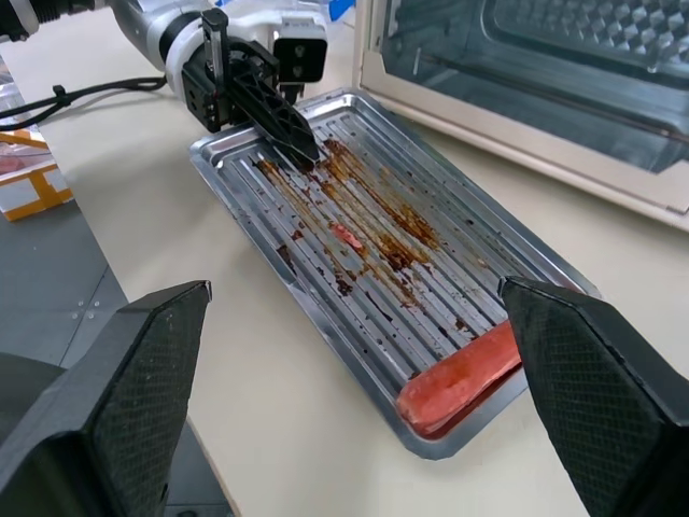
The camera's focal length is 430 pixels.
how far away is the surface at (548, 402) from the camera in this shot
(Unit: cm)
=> Looks like 8.1 cm.
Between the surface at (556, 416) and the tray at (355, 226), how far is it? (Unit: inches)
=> Around 7.8 in, point to point.
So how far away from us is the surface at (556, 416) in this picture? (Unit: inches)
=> The depth is 3.1 in.
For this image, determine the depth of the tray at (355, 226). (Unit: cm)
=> 26.8 cm, roughly.
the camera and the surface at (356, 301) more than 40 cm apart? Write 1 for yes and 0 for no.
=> 0
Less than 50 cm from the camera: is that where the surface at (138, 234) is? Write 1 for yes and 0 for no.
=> 1
